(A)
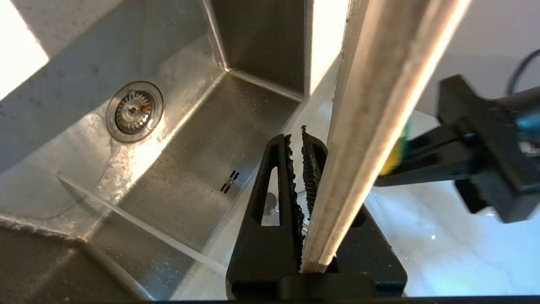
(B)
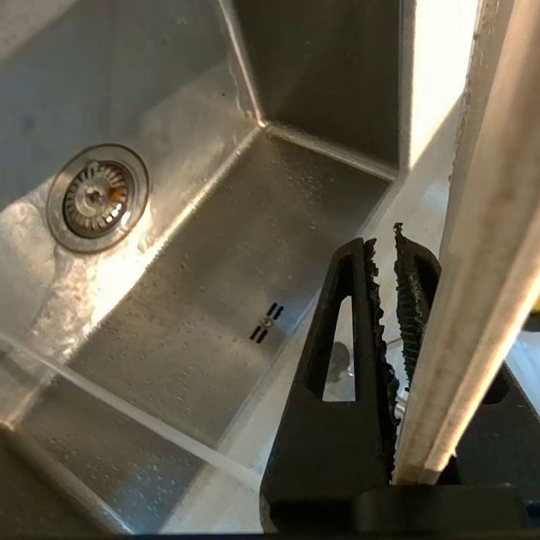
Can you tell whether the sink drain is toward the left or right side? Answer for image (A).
left

